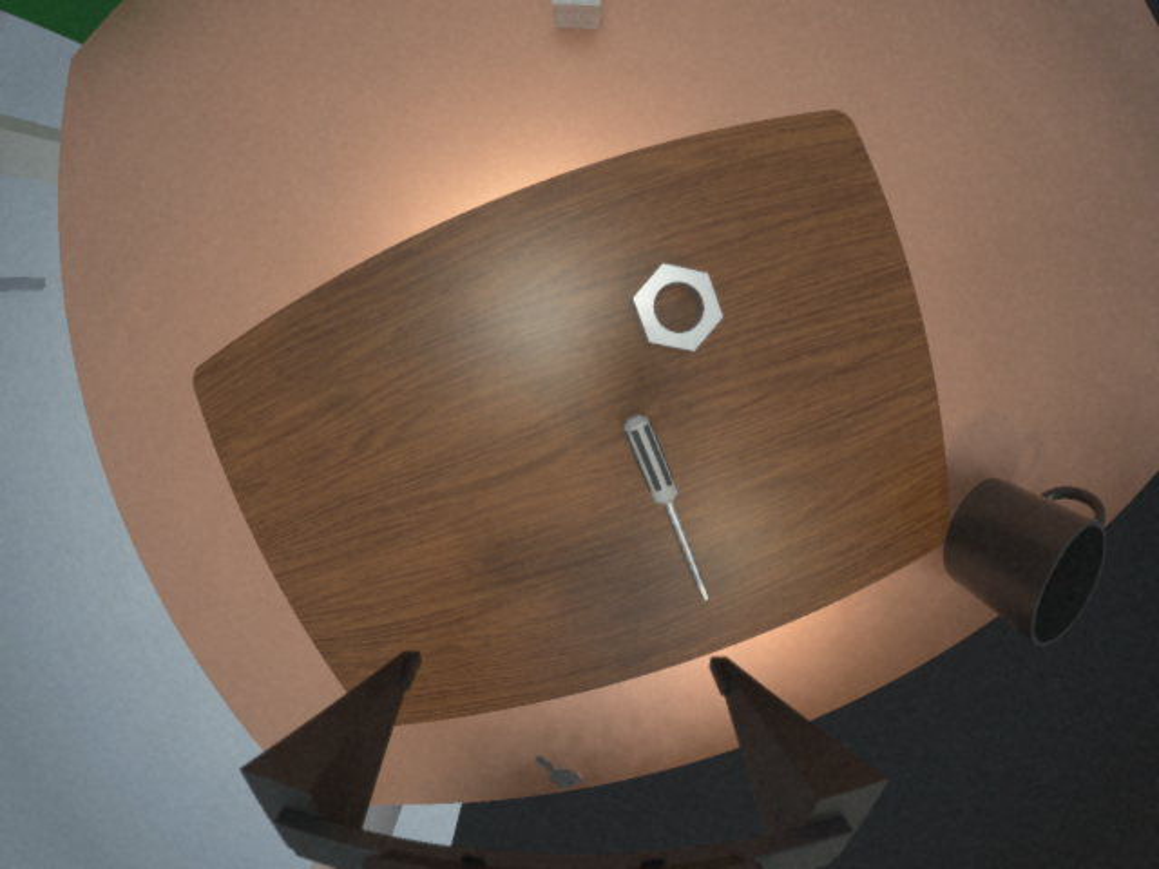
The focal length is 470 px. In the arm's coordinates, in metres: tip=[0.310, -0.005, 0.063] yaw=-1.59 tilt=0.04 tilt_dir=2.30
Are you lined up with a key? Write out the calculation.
Key: pixel (560, 773)
Going straight down, the gripper lands at: (574, 533)
Gap right in the picture ≈ -0.006 m
Gap up in the picture ≈ -0.212 m
Picture right, in the arm's axes = (cos(yaw), sin(yaw)) = (cos(-1.59), sin(-1.59)) = (-0.019, -1.000)
Picture up, in the arm's axes = (-sin(yaw), cos(yaw)) = (1.000, -0.019)
Move = gap right × picture right + gap up × picture up = -0.006 × (-0.019, -1.000) + (-0.212) × (1.000, -0.019) = (-0.212, 0.010) m
Goal = tip + move = (0.310, -0.005) + (-0.212, 0.010) = (0.098, 0.005) m
Distance to move = √((-0.212)² + 0.010²) = 0.212 m
Lined up (within 0.02 m)? 0.212 ≥ 0.02, so no
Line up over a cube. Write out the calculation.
Cube: pixel (576, 13)
Going straight down, the gripper lands at: (574, 533)
Gap right in the picture ≈ -0.007 m
Gap up in the picture ≈ 0.295 m
Picture right, in the arm's axes = (cos(yaw), sin(yaw)) = (cos(-1.59), sin(-1.59)) = (-0.019, -1.000)
Picture up, in the arm's axes = (-sin(yaw), cos(yaw)) = (1.000, -0.019)
Move = gap right × picture right + gap up × picture up = -0.007 × (-0.019, -1.000) + 0.295 × (1.000, -0.019) = (0.295, 0.001) m
Goal = tip + move = (0.310, -0.005) + (0.295, 0.001) = (0.605, -0.004) m
Distance to move = √(0.295² + 0.001²) = 0.295 m
Already lined up (within 0.02 m)? 0.295 ≥ 0.02, so no
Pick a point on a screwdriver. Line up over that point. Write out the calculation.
Screwdriver: pixel (660, 484)
Going straight down, the gripper lands at: (574, 533)
Gap right in the picture ≈ 0.043 m
Gap up in the picture ≈ 0.035 m
Picture right, in the arm's axes = (cos(yaw), sin(yaw)) = (cos(-1.59), sin(-1.59)) = (-0.019, -1.000)
Picture up, in the arm's axes = (-sin(yaw), cos(yaw)) = (1.000, -0.019)
Move = gap right × picture right + gap up × picture up = 0.043 × (-0.019, -1.000) + 0.035 × (1.000, -0.019) = (0.034, -0.044) m
Goal = tip + move = (0.310, -0.005) + (0.034, -0.044) = (0.344, -0.049) m
Distance to move = √(0.034² + (-0.044)²) = 0.056 m
Already lined up (within 0.02 m)? 0.056 ≥ 0.02, so no
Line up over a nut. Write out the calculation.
Nut: pixel (698, 296)
Going straight down, the gripper lands at: (574, 533)
Gap right in the picture ≈ 0.058 m
Gap up in the picture ≈ 0.130 m
Picture right, in the arm's axes = (cos(yaw), sin(yaw)) = (cos(-1.59), sin(-1.59)) = (-0.019, -1.000)
Picture up, in the arm's axes = (-sin(yaw), cos(yaw)) = (1.000, -0.019)
Move = gap right × picture right + gap up × picture up = 0.058 × (-0.019, -1.000) + 0.130 × (1.000, -0.019) = (0.129, -0.060) m
Goal = tip + move = (0.310, -0.005) + (0.129, -0.060) = (0.439, -0.065) m
Distance to move = √(0.129² + (-0.060)²) = 0.142 m
Already lined up (within 0.02 m)? 0.142 ≥ 0.02, so no
